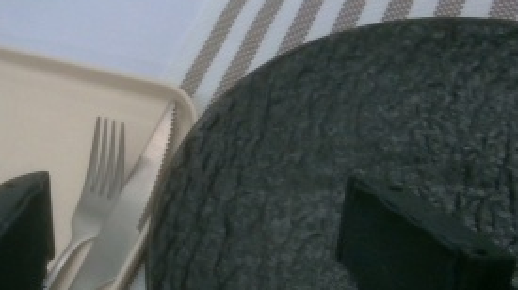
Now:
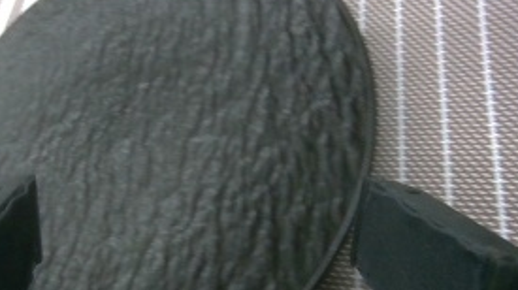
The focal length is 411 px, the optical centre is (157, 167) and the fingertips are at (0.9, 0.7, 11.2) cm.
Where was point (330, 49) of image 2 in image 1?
out of view
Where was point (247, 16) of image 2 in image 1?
out of view
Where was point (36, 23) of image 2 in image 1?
[320, 61]
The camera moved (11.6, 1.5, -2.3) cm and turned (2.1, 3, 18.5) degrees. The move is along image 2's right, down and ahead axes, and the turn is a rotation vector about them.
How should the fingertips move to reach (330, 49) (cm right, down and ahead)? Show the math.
Same point in image 1: out of view, so can't triangulate
Depth: about 14.3 cm
Right of the camera = (x - centre x) * depth / focal length = (330 - 157) * 14.3 / 411 = 6.0 cm
Down from the camera = (y - centre y) * depth / focal length = (49 - 167) * 14.3 / 411 = -4.1 cm
Offset = (right, down, depth) - fingertips = (6.0, -4.1, 14.3) - (0.9, 0.7, 11.2) = (5.1, -4.8, 3.1) cm
Between the fingers? no
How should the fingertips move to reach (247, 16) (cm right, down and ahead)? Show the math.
Same point in image 1: out of view, so can't triangulate
Depth: about 17.1 cm
Right of the camera = (x - centre x) * depth / focal length = (247 - 157) * 17.1 / 411 = 3.7 cm
Down from the camera = (y - centre y) * depth / focal length = (16 - 167) * 17.1 / 411 = -6.3 cm
Offset = (right, down, depth) - fingertips = (3.7, -6.3, 17.1) - (0.9, 0.7, 11.2) = (2.8, -7.0, 5.9) cm
Between the fingers? no
